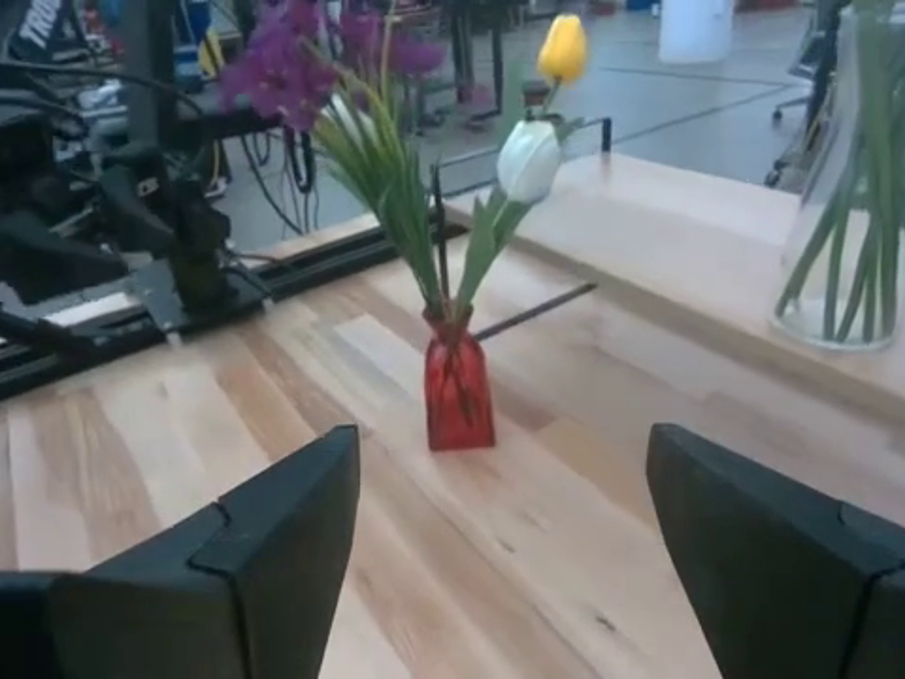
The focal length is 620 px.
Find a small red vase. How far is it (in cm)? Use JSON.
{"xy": [459, 414], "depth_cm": 45.7}
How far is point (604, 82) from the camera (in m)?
5.112
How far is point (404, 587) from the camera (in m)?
0.373
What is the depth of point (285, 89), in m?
0.343
